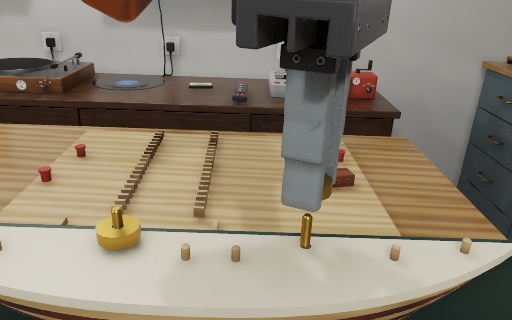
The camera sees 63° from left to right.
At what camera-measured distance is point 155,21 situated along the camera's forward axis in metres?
1.882

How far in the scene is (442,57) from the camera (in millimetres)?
1952

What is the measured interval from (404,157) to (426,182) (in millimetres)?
92

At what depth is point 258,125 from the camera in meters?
1.554

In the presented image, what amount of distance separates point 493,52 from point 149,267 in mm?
2147

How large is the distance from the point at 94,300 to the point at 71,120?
1.485 meters

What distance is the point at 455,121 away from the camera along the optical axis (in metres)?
2.074

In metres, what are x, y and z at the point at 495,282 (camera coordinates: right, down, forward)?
(0.156, 0.080, 0.274)

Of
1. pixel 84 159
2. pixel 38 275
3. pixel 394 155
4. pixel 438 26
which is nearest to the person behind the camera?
pixel 38 275

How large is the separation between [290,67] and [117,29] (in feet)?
6.243

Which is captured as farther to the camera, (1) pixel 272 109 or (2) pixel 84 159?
(1) pixel 272 109

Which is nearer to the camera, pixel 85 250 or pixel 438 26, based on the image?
pixel 85 250

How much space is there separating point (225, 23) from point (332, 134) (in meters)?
1.767

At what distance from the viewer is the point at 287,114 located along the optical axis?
7.87 inches

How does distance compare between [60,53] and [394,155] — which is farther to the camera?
[60,53]

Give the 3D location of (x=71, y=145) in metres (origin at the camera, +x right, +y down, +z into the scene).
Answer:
(-0.287, -0.023, 0.651)

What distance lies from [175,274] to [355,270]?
9.8 cm

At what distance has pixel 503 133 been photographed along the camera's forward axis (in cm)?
177.9

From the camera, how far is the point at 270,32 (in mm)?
174

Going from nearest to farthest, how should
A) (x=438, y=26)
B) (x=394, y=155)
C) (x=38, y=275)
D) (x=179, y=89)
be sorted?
(x=38, y=275)
(x=394, y=155)
(x=179, y=89)
(x=438, y=26)

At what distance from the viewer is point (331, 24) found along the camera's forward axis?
0.150 meters

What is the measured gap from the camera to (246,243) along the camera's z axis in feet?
0.820

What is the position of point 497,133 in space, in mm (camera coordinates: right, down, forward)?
(1050, -115, 1822)
